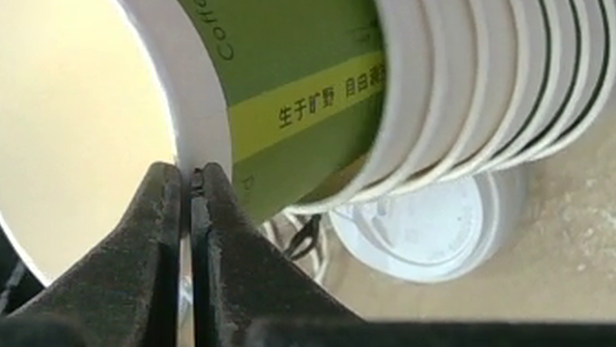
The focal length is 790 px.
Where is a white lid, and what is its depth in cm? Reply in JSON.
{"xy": [423, 232], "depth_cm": 38.1}
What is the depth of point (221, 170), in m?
0.139
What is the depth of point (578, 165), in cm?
37.1
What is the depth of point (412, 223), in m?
0.384
